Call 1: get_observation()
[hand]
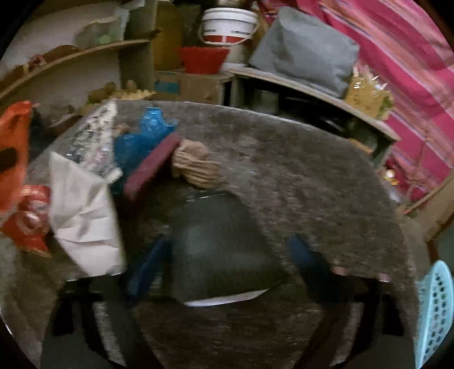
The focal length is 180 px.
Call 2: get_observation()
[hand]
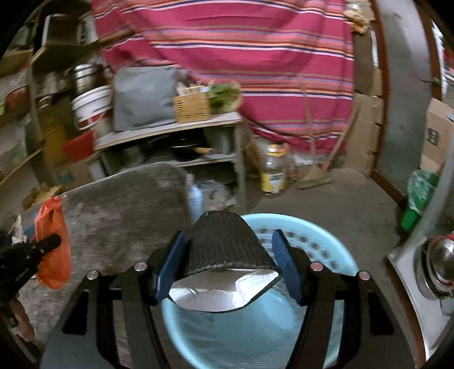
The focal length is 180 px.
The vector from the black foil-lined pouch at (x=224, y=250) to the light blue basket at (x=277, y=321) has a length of 32.4 cm.
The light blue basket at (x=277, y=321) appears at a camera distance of 27.7 cm.
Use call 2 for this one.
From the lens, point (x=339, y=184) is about 114.1 cm away.
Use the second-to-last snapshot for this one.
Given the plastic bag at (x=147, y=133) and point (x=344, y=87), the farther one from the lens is point (x=344, y=87).
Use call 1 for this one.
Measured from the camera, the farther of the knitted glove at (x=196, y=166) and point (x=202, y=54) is point (x=202, y=54).
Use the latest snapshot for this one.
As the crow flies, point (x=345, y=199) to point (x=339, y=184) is 17.8 cm.
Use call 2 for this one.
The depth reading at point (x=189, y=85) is 80.4 cm.
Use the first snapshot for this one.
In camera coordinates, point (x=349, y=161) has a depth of 27.1 cm.
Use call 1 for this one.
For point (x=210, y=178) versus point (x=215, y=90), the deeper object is point (x=215, y=90).
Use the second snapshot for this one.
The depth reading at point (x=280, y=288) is 32.0 cm.
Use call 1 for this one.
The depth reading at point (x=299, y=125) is 34.2 cm.
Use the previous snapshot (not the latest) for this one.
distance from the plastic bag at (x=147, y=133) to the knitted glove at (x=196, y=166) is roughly 6.5 cm
